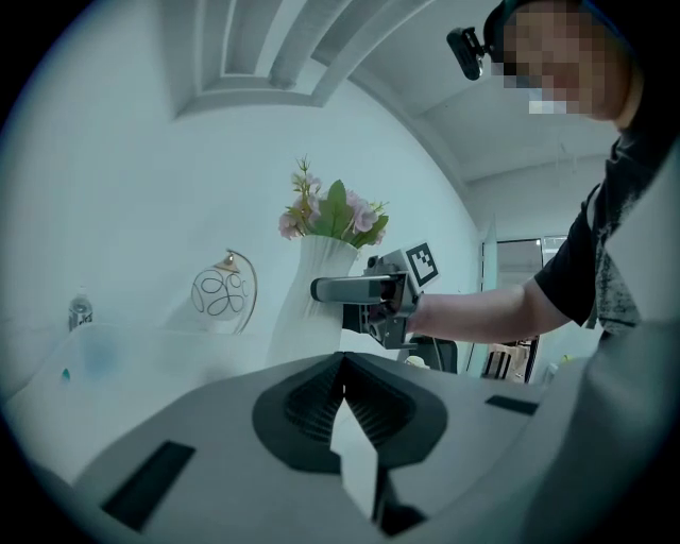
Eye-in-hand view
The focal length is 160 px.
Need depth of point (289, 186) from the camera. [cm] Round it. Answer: Looks like 54 cm.
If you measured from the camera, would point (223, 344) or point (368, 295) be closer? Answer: Point (368, 295) sits closer.
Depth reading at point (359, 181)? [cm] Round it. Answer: About 72 cm from the camera.
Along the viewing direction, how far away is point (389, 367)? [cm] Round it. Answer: It's roughly 8 cm from the lens.
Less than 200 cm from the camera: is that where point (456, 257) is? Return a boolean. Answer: True
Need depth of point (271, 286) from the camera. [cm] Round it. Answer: It's 51 cm away.
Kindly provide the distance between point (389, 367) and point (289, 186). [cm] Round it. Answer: Close to 63 cm.
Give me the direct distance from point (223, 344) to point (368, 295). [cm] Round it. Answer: 49 cm or so.
